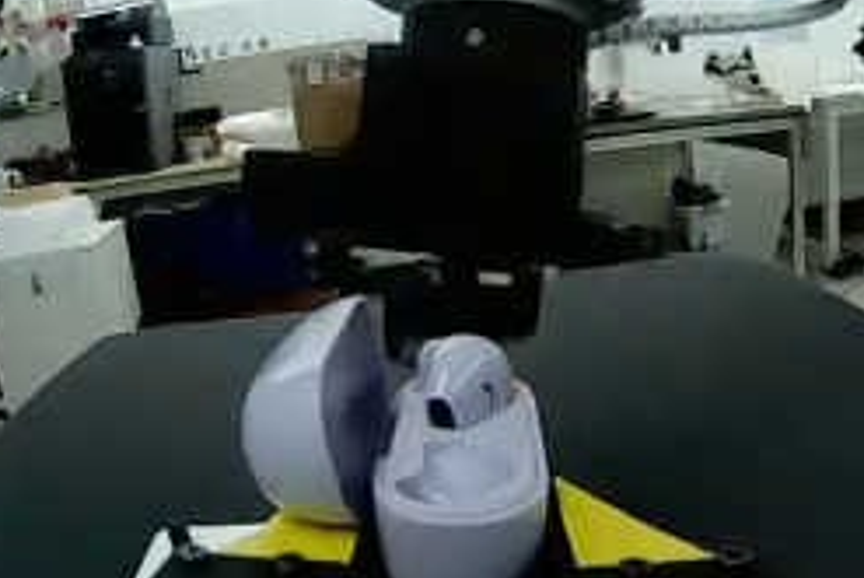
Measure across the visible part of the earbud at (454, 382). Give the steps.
Real span ≈ 1.4 cm
Edges: (423, 398), (505, 357)
Apparent span = √((505 − 423)² + (398 − 357)²) = 92 px
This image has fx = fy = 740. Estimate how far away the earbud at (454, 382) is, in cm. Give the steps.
Depth = focal length × real span / apparent span = 740 × 1.4 / 92 = 11.3 cm
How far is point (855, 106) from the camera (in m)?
2.646
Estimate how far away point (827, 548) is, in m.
0.282
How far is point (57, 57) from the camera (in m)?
2.860
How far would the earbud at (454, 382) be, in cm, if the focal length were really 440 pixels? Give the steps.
Depth = focal length × real span / apparent span = 440 × 1.4 / 92 = 6.7 cm
